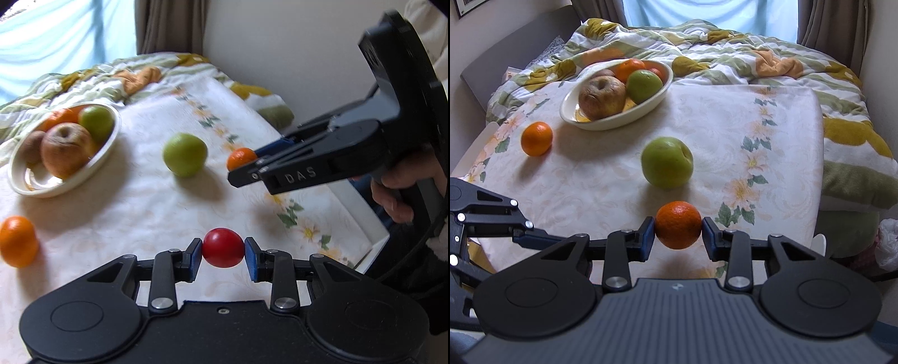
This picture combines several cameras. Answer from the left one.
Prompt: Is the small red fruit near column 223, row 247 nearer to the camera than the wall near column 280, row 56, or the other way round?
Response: The small red fruit

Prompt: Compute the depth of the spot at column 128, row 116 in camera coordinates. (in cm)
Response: 30.4 cm

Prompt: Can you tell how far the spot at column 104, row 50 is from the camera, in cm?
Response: 97.8 cm

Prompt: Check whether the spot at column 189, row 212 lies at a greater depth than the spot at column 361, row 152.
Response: Yes

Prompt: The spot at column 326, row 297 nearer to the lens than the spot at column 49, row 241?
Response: Yes

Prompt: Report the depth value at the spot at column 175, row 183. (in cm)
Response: 23.6 cm

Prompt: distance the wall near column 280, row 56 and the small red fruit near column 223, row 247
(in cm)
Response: 87.9 cm

